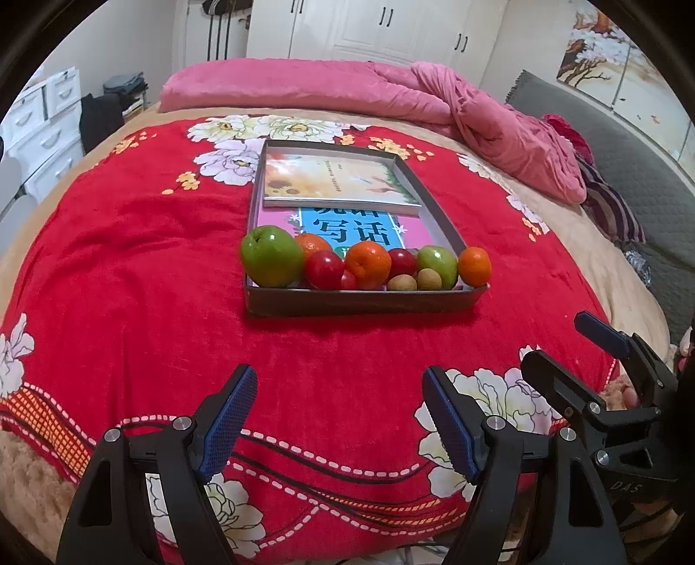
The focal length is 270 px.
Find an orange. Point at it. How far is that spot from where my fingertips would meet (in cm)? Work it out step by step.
Where the fingertips would meet: at (341, 367), depth ≈ 13.1 cm
Orange: at (368, 260), depth ≈ 21.4 cm
Ahead = object depth − fingertip depth = 21.4 − 13.1 = 8.3 cm
Right of the fingertips ≈ 2.1 cm
Down from the fingertips ≈ -6.5 cm
Total distance = √(ahead² + right² + down²) = √(8.3² + 2.1² + (-6.5)²) = 10.7 cm
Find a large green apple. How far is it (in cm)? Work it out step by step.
Pixel: (271, 256)
Edges: (240, 256), (303, 256)
Size in the image = 303 − 240 = 63 px
Actual size ≈ 4.3 cm
Depth = focal length × actual size ÷ size in the image = 270 × 4.3 ÷ 63 = 18.4 cm
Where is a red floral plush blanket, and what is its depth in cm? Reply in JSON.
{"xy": [126, 322], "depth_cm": 16.9}
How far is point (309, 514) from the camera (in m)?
0.133
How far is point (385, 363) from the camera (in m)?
0.204
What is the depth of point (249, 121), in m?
0.428
